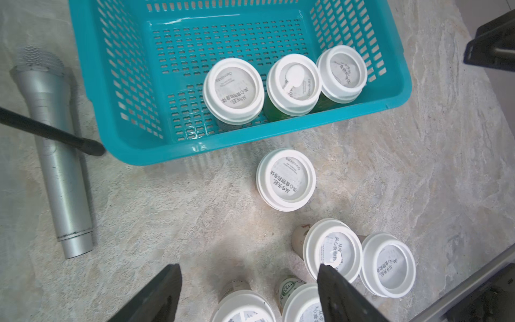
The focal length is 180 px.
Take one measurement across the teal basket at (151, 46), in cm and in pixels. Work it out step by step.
Physical size ≈ 35.5 cm
Opposite edges: (84, 82), (411, 82)
Apparent size = 411 - 84 = 327 px
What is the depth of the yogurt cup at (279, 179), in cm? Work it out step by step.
Physical size ≈ 7.0 cm
Opposite edges: (256, 179), (315, 179)
Apparent size = 315 - 256 = 59 px
Distance from the camera = focal length · physical size / apparent size = 180 · 7.0 / 59 = 21.4 cm
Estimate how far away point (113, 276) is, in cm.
22.3
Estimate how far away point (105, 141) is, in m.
0.150
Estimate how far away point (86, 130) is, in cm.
24.0
